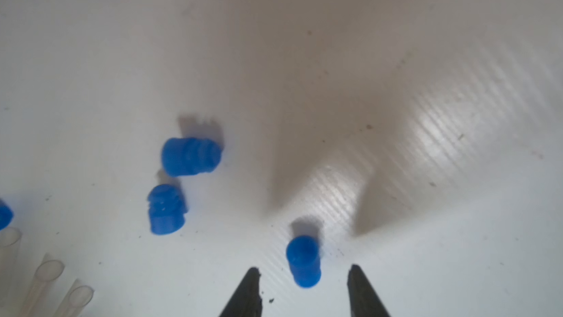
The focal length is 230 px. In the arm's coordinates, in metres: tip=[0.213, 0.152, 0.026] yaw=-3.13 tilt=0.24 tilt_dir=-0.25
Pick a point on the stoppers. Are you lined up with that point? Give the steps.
Stoppers: pixel (190, 156)
Spot straight below the gripper: (310, 239)
Error right in the picture ≈ -0.049 m
Error up in the picture ≈ 0.044 m
Picture right, in the arm's axes = (cos(yaw), sin(yaw)) = (cos(-3.13), sin(-3.13)) = (-1.000, -0.012)
Picture up, in the arm's axes = (-sin(yaw), cos(yaw)) = (0.012, -1.000)
Move = error right × picture right + error up × picture up = -0.049 × (-1.000, -0.012) + 0.044 × (0.012, -1.000) = (0.050, -0.043) m
Goal = tip + move = (0.213, 0.152) + (0.050, -0.043) = (0.263, 0.109) m
Length of the move = √(0.050² + (-0.043)²) = 0.066 m
Lined up (within 0.02 m)? 0.066 ≥ 0.02, so no
